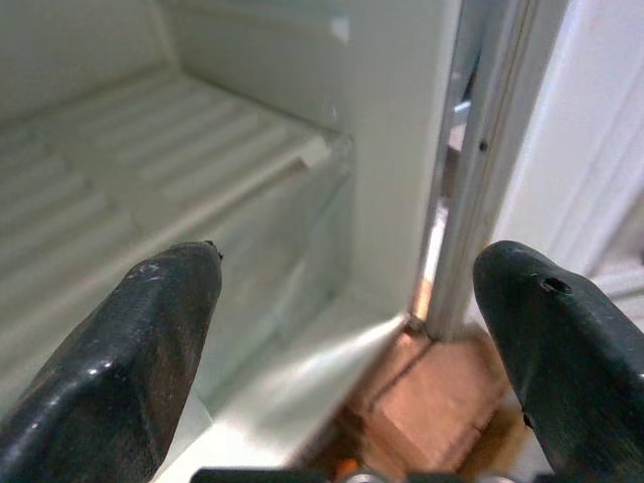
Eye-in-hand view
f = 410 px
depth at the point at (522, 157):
12 inches
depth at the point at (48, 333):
9 inches
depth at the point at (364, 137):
14 inches
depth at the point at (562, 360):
3 inches
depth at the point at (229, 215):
12 inches
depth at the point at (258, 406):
17 inches
